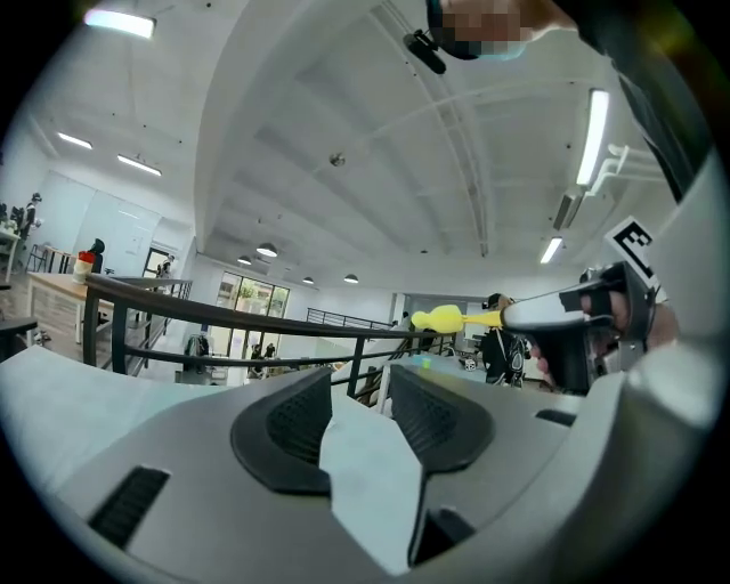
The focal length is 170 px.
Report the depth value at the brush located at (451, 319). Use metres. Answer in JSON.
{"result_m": 0.17}
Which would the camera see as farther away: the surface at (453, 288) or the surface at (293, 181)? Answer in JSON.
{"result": "surface at (453, 288)"}
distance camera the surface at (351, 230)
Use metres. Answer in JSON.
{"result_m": 4.83}
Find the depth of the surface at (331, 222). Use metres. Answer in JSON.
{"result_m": 4.53}
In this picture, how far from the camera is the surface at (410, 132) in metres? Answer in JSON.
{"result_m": 1.88}
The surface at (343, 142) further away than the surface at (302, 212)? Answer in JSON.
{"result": false}
